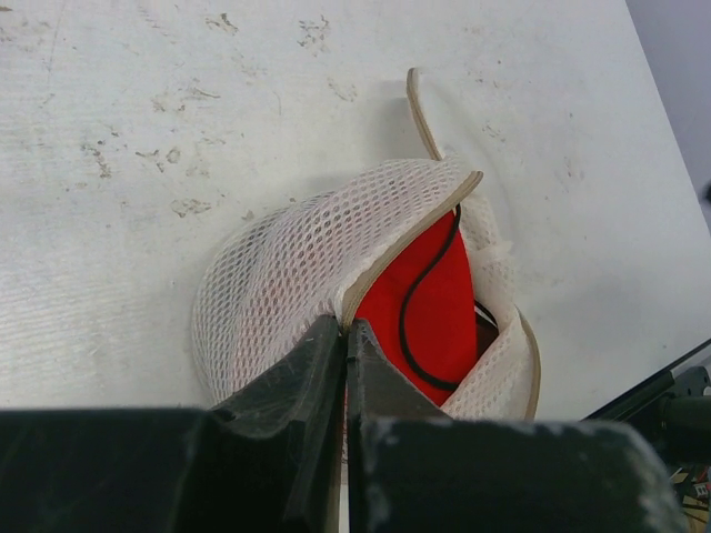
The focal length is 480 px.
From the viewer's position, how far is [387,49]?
1.285ft

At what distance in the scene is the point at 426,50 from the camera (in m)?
0.41

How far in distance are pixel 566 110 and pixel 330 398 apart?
50.2 centimetres

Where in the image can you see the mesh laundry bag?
(283, 279)

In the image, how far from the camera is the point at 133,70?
0.28 metres

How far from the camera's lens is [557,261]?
0.44 m

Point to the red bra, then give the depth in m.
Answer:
(432, 312), 0.246 m

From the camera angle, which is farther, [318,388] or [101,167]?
[101,167]

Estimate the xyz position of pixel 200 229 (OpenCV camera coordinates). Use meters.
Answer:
(-0.090, -0.022, 0.280)

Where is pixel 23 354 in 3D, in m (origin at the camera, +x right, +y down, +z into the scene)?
(-0.155, 0.041, 0.224)

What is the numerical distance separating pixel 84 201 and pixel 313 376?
21.4 centimetres

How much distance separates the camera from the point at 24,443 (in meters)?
0.03

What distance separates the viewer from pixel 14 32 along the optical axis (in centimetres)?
25.5

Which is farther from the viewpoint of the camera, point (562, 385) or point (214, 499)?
point (562, 385)

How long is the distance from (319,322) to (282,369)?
37 millimetres

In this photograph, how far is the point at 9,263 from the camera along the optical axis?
0.23 metres

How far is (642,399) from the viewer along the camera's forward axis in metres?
0.45

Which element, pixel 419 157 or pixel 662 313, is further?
pixel 662 313
